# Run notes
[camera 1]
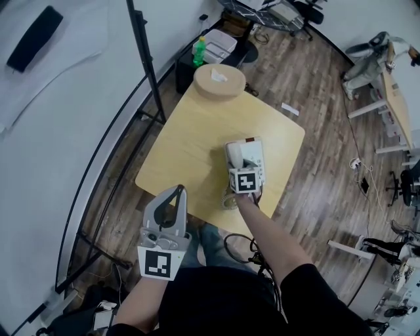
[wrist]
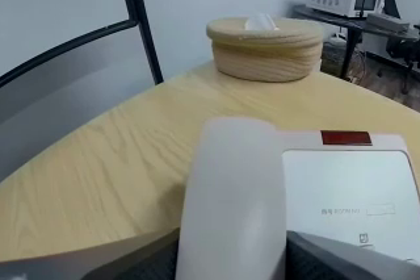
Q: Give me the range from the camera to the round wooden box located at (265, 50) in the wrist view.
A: Roughly 298 millimetres.
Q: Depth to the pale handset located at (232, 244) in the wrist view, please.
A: Roughly 77 millimetres.
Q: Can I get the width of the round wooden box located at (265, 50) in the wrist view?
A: Roughly 88 millimetres.
